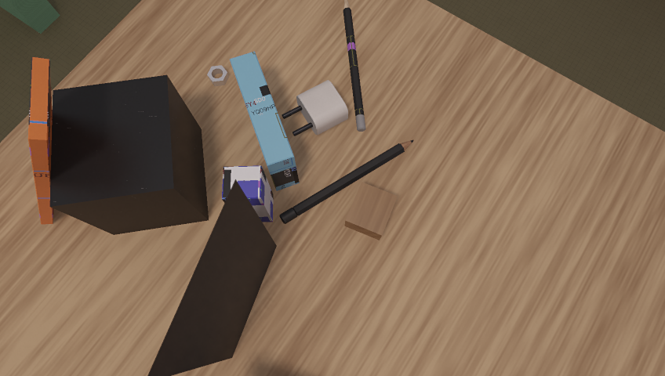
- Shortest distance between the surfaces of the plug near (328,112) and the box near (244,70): 0.6 centimetres
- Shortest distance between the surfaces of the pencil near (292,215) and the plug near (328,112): 4.3 centimetres
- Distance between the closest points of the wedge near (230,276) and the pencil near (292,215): 1.9 centimetres
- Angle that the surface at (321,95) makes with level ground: 0 deg
